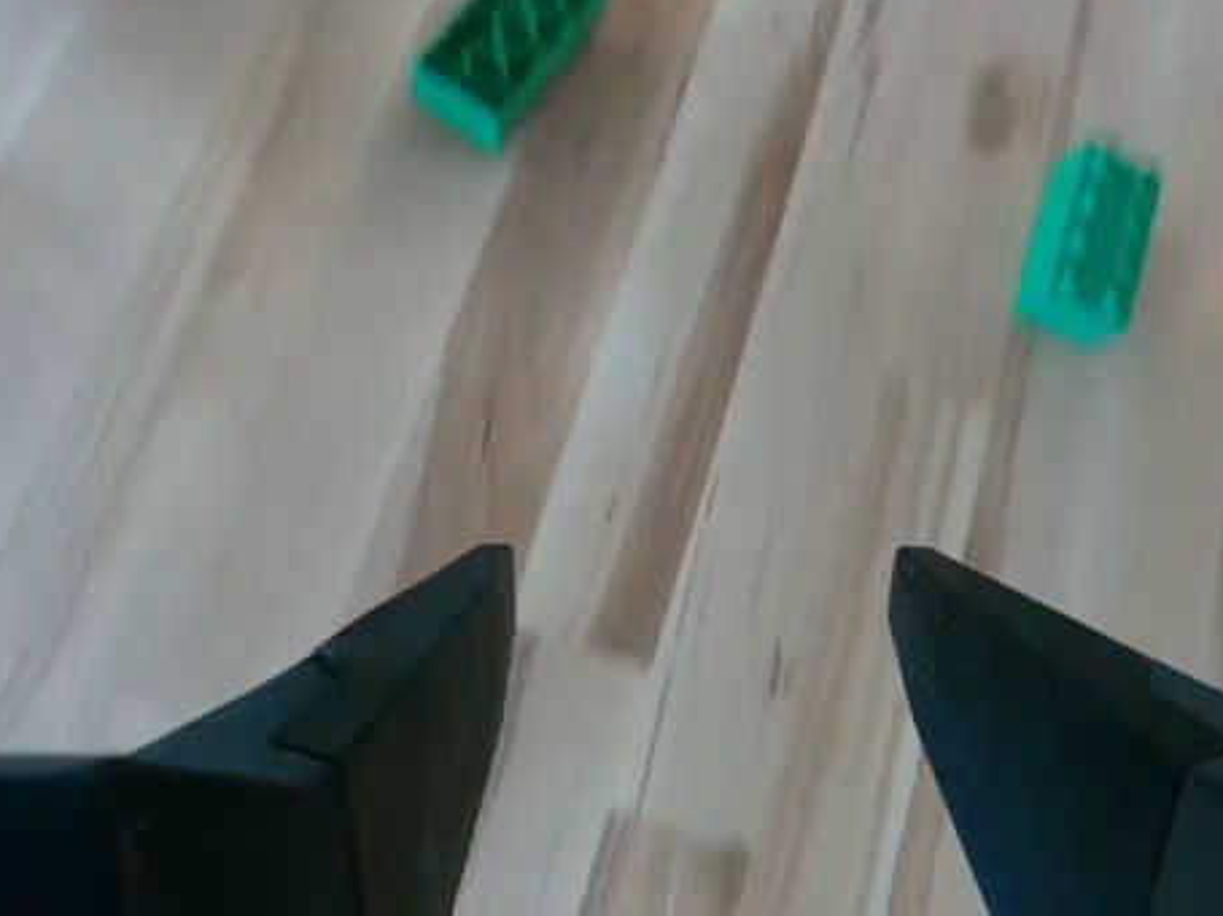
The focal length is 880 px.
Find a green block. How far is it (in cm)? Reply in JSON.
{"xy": [499, 55], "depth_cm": 25.9}
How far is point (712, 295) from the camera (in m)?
0.282
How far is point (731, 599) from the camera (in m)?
0.264
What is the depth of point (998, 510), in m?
0.287
